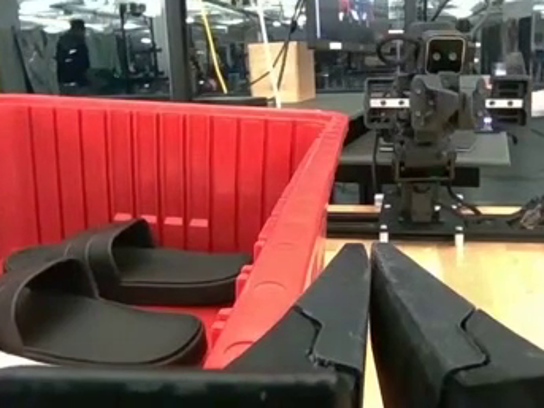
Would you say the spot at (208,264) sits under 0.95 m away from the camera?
Yep
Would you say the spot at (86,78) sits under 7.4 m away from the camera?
Yep
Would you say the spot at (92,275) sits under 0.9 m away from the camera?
Yep
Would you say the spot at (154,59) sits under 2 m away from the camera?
Nope
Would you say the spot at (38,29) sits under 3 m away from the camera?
Nope
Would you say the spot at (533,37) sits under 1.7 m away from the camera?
Nope
